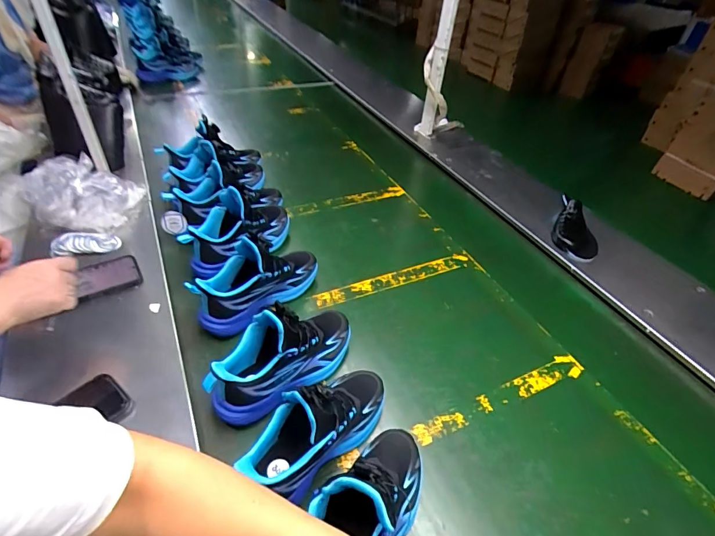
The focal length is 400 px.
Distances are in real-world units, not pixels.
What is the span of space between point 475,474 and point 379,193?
2.336 ft

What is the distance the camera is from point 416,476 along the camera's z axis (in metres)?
0.491

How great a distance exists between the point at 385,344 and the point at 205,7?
8.342 ft

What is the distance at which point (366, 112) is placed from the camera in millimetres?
1432

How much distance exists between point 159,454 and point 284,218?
1.993 feet

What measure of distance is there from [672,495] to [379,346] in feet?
1.474

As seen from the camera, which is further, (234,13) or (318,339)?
(234,13)

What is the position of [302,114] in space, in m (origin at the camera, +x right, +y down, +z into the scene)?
(-0.201, -0.557, 1.447)

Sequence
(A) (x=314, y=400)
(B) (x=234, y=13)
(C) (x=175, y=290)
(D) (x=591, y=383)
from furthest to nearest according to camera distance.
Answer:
(B) (x=234, y=13) > (C) (x=175, y=290) > (D) (x=591, y=383) > (A) (x=314, y=400)

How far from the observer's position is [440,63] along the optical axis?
117.0cm

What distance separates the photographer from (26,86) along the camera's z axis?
1097mm

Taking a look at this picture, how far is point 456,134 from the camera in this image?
136.9 cm

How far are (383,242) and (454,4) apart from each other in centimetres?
64.6

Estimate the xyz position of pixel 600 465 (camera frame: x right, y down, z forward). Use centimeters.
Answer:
(34.2, 27.8, 55.9)

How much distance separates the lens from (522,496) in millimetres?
524

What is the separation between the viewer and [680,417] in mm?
674

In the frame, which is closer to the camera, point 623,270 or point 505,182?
point 623,270

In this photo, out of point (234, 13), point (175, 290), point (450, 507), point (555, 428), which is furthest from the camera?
point (234, 13)

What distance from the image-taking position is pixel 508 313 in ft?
2.506

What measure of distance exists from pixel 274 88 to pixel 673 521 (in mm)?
1598

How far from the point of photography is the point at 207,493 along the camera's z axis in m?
0.293

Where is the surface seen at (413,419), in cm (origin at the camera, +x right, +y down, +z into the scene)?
(8.3, 22.6, 59.4)
